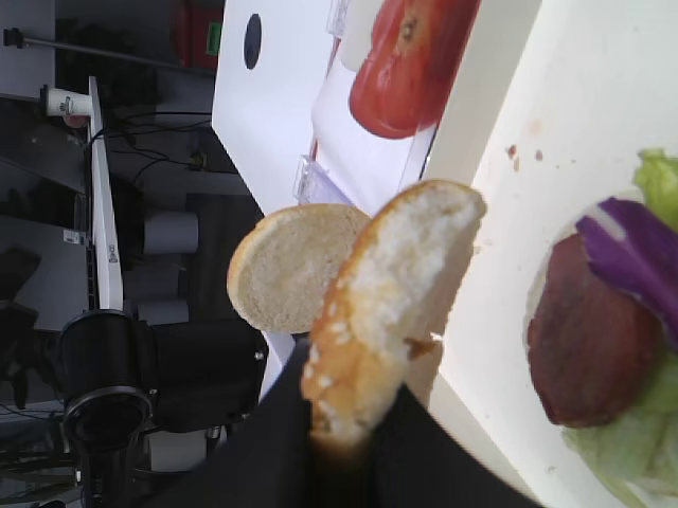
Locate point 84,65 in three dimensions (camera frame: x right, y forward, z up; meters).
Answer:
(-1.204, 2.438, 0.809)

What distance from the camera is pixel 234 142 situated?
0.627m

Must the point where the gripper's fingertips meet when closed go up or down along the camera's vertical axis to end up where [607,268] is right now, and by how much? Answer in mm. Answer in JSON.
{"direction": "up", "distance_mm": 25}

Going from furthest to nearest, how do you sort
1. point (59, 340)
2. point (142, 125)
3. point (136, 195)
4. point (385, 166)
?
point (142, 125), point (136, 195), point (59, 340), point (385, 166)

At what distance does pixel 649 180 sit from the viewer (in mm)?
143

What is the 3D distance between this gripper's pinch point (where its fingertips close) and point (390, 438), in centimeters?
4.2

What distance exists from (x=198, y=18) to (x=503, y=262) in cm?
151.7

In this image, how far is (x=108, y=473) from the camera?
46.1cm

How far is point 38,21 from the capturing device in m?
1.753

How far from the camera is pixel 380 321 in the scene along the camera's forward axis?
85 millimetres

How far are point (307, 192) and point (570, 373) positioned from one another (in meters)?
0.293

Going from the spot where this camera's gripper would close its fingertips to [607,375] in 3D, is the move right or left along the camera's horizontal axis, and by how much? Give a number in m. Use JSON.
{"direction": "right", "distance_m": 0.071}

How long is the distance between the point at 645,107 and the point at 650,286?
0.079 m

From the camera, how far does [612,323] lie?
0.139 m

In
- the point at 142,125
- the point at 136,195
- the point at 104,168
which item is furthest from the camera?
the point at 142,125

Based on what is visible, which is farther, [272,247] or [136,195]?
[136,195]

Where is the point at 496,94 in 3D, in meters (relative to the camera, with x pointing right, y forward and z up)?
(0.069, 0.233, 0.064)

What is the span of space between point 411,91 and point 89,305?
0.881 m

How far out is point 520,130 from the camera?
0.226 metres

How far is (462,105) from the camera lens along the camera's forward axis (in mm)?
233

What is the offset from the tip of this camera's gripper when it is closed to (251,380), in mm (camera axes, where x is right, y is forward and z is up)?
(-78, 330, -91)

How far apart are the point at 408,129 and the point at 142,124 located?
108.28 inches

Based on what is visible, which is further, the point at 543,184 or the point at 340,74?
the point at 340,74

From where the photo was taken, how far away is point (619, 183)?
18.5cm

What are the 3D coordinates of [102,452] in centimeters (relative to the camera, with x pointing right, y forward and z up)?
(-18.8, 40.8, -16.8)

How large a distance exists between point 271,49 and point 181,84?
8.209 feet
